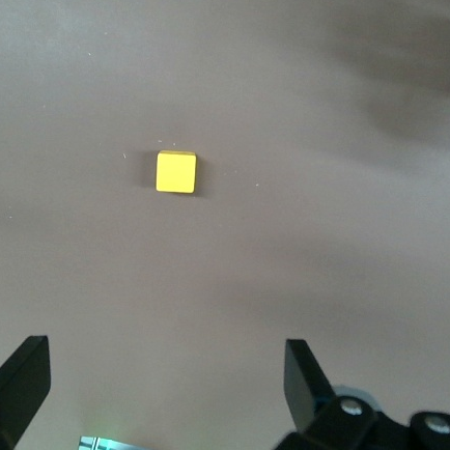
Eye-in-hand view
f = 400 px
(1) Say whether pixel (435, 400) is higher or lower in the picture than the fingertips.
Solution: lower
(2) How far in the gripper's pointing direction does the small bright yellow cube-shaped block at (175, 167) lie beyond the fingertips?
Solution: 366 mm
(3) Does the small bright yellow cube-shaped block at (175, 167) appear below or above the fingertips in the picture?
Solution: above
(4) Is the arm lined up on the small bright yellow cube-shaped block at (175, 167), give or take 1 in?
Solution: no
